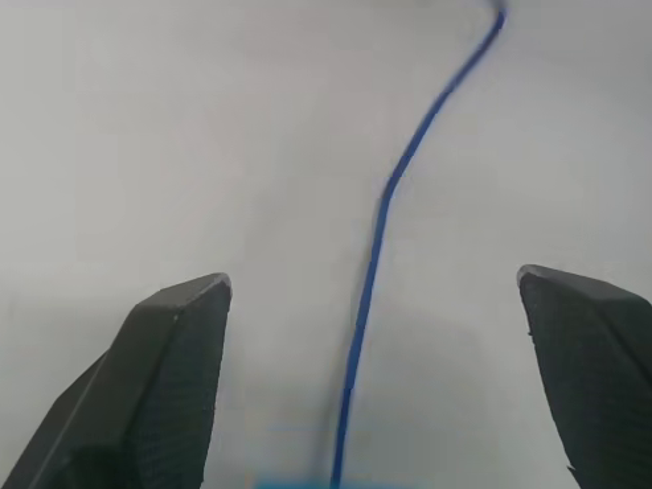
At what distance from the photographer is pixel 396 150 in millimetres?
166

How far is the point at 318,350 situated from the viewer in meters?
0.13

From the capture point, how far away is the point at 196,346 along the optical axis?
7.8 centimetres

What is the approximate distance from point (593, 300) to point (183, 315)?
0.06 metres

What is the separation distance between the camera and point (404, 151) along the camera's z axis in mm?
166

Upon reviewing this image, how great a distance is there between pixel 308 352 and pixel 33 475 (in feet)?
0.26

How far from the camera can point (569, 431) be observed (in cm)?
8.1

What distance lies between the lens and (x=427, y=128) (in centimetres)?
17.0

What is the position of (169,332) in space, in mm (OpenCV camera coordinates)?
(-21, 12, 70)

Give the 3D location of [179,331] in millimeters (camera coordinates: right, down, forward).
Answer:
(-20, 12, 72)

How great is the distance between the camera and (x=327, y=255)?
14.6cm

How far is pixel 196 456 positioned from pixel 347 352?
2.36 inches

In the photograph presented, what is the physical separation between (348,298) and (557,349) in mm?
64

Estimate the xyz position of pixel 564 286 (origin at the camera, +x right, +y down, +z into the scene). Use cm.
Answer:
(3.8, 0.7, 8.3)

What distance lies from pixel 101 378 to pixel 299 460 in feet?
0.22

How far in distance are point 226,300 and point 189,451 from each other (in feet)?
0.10

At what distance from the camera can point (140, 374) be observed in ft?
0.21

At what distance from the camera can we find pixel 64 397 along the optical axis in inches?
2.68
